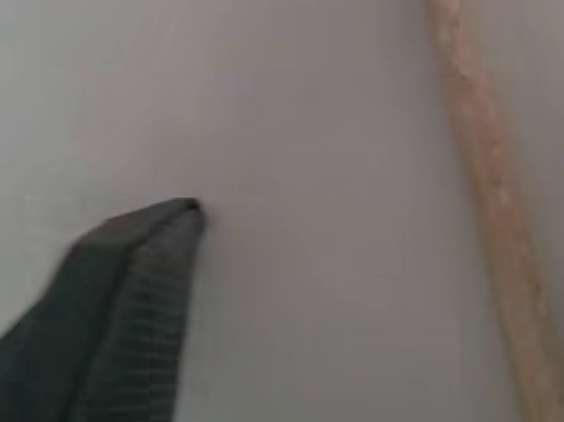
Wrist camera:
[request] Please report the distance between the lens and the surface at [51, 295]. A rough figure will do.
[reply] ~7 cm.
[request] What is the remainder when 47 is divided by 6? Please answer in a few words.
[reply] The remainder is five
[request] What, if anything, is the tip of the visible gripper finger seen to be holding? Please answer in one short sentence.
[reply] The tip of the visible gripper finger is not seen to be holding anything.
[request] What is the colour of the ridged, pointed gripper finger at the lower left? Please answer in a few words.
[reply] Dark grey to black
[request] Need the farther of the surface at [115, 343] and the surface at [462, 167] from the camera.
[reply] The surface at [462, 167].
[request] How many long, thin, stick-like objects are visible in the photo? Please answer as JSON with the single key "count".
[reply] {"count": 1}
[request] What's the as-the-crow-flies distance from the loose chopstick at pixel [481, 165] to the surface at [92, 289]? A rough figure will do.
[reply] ~6 cm.
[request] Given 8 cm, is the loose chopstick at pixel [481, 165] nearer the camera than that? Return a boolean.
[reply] False
